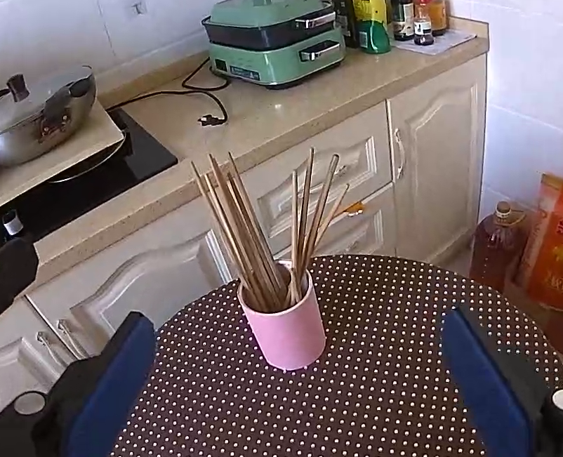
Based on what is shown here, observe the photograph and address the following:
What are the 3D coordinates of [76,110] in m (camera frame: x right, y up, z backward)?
(-0.390, 0.217, -0.734)

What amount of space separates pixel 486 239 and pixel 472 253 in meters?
0.249

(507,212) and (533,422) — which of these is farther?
(507,212)

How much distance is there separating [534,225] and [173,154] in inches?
39.92

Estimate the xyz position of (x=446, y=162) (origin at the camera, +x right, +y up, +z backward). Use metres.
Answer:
(0.467, 0.183, -1.155)

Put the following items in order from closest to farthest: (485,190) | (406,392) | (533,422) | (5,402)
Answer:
(533,422)
(406,392)
(5,402)
(485,190)

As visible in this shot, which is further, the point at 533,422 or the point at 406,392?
the point at 406,392

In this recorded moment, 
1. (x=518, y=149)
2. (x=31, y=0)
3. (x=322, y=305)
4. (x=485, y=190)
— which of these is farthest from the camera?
(x=485, y=190)

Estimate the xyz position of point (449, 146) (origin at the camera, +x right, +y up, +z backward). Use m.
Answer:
(0.467, 0.225, -1.126)

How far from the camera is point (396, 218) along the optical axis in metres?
1.125

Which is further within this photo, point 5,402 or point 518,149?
point 518,149

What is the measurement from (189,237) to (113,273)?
155 millimetres

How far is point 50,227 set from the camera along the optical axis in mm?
698

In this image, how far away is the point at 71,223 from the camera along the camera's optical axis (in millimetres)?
695

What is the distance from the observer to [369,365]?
49.3 cm

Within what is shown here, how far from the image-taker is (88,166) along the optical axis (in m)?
0.825

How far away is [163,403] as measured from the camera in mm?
502

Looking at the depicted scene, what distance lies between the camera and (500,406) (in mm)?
83

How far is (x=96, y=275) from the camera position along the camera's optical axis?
706mm

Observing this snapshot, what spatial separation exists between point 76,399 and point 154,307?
765 mm

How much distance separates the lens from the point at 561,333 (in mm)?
1079

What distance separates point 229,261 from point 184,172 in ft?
0.704

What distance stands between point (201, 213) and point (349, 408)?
44.9 cm
